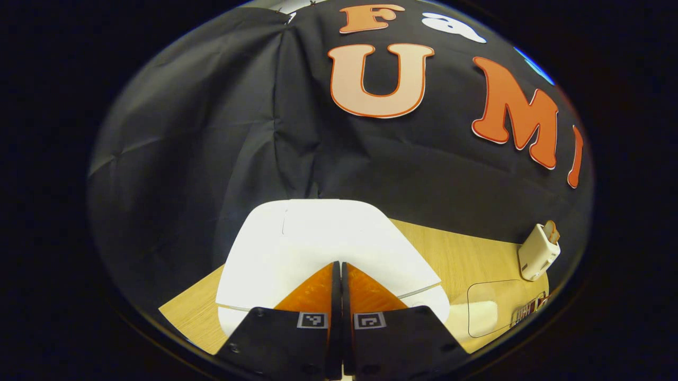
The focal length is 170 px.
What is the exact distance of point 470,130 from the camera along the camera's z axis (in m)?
0.320

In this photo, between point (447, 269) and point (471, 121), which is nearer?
point (471, 121)

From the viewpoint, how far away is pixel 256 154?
1.912 feet

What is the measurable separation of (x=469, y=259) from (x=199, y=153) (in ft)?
3.202

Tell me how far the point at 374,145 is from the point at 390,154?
59 mm

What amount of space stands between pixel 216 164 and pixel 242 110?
0.244m

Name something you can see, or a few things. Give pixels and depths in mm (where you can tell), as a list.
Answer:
- rice cooker (317, 237)
- pale wood-grain table (466, 254): 419 mm
- small white toaster (537, 253)

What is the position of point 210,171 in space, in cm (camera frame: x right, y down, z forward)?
(-45.6, -9.5, 46.8)

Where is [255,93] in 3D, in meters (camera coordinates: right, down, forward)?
(-0.327, -0.446, 0.490)

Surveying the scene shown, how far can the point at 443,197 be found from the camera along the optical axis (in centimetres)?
47.6

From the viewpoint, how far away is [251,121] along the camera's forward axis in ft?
1.722

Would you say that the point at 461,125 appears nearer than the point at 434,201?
Yes

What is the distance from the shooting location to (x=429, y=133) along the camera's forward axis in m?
0.388

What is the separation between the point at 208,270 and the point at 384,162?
2.955 ft

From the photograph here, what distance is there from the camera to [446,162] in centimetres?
40.6

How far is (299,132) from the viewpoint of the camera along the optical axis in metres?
0.597

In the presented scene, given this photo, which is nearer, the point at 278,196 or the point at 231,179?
the point at 231,179

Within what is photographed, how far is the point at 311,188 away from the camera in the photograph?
71.1 centimetres
